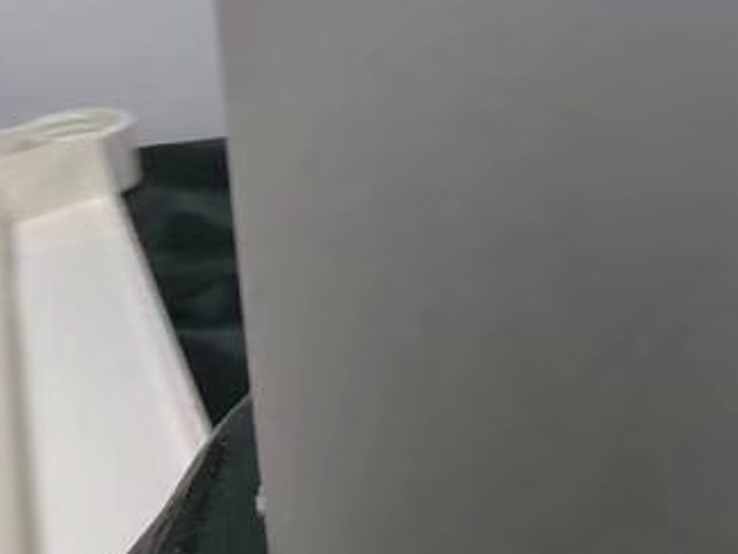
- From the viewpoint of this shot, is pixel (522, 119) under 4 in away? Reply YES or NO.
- YES
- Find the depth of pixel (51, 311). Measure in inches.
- That's 13.4 in.
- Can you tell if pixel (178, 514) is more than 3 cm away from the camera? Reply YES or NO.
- YES
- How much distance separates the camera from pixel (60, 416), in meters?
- That's 0.278 m.
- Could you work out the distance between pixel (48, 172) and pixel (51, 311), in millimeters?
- Approximately 126 mm.
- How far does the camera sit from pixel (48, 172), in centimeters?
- 44.5 cm from the camera.
